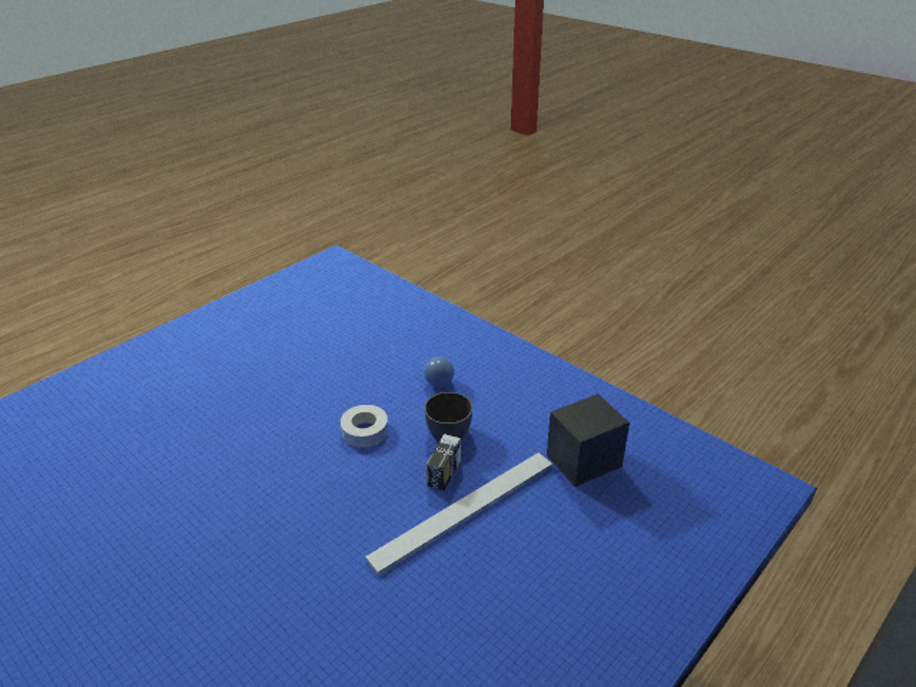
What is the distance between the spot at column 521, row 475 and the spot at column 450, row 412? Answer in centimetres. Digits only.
13.9

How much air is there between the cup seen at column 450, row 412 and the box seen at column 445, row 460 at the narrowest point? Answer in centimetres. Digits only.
1.2

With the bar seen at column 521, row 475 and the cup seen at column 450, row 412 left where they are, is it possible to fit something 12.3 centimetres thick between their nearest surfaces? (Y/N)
N.

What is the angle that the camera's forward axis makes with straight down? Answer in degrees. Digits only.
54

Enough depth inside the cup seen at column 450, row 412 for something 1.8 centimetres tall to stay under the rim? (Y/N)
Y.

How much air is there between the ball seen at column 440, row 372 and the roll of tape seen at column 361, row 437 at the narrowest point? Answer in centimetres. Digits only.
8.3

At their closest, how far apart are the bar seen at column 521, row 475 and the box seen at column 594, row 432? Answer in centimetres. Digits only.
0.6

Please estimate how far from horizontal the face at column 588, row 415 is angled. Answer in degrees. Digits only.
0

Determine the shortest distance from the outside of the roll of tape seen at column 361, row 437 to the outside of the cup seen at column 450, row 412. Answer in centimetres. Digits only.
5.0

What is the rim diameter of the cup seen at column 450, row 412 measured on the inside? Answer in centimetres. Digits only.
5.8

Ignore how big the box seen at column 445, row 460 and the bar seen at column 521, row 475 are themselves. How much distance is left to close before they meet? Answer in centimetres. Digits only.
2.7

